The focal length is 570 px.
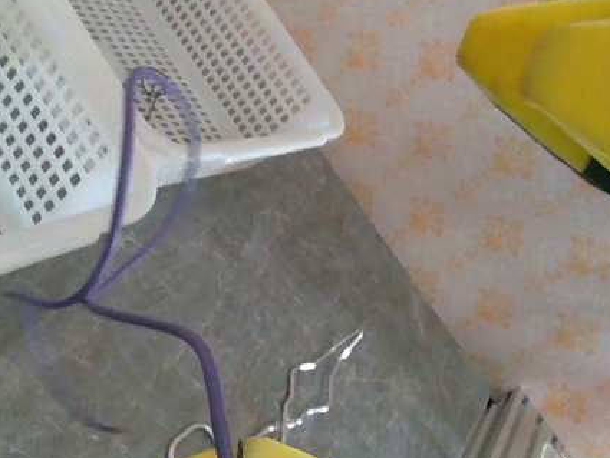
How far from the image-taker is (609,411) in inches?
27.27

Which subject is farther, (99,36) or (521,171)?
(521,171)

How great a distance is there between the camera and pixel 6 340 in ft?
1.031

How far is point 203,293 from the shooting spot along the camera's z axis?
0.447m

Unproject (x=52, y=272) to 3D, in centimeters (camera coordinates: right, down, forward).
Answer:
(-16.9, 2.8, 36.1)

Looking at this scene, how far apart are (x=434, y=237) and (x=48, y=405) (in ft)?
1.775

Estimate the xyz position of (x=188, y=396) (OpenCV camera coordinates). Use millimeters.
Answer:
(-81, 118, 384)

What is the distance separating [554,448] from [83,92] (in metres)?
0.682

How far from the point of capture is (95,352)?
0.352 metres

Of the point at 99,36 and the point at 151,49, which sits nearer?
the point at 99,36

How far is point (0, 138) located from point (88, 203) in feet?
0.274

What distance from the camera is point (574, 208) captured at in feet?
2.157

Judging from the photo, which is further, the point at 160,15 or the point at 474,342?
the point at 474,342

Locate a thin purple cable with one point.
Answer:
(208,372)

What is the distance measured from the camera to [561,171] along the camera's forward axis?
65.5 cm

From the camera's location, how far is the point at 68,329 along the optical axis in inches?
13.64

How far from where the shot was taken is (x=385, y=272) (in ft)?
2.184

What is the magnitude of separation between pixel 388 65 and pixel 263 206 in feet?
0.888
